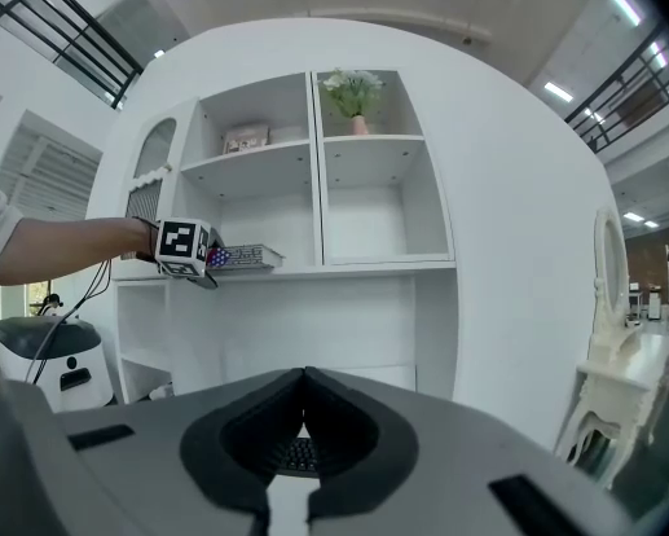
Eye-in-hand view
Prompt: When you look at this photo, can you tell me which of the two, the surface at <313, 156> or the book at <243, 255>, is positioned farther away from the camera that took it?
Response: surface at <313, 156>

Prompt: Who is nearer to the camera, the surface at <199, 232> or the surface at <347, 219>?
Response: surface at <199, 232>

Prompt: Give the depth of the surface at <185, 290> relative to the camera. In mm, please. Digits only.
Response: 445

